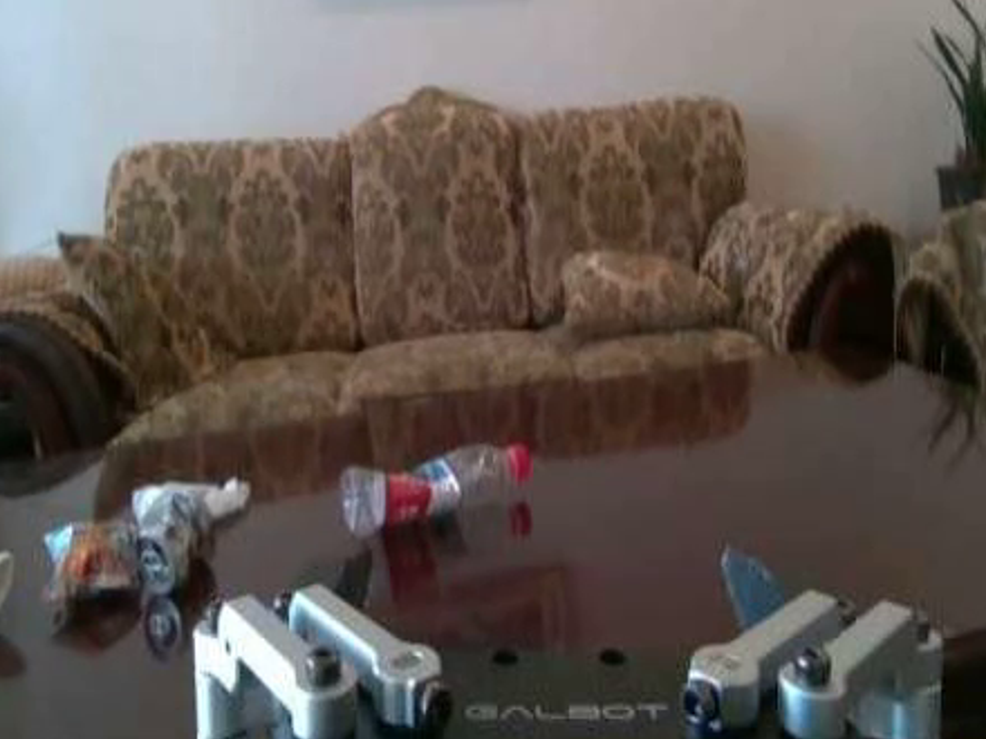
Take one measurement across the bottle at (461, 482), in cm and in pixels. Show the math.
True size ≈ 22.0 cm
Opposite edges: (344, 504), (529, 471)
Apparent size = sqrt((529 - 344)^2 + (504 - 471)^2) = 188 px
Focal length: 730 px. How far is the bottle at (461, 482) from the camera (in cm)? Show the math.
Distance from the camera = focal length * true size / apparent size = 730 * 22.0 / 188 = 85.4 cm
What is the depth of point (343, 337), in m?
2.183
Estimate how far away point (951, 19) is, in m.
2.663
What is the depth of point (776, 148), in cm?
262.3
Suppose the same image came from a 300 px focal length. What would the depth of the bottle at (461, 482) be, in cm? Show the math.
Distance from the camera = focal length * true size / apparent size = 300 * 22.0 / 188 = 35.1 cm
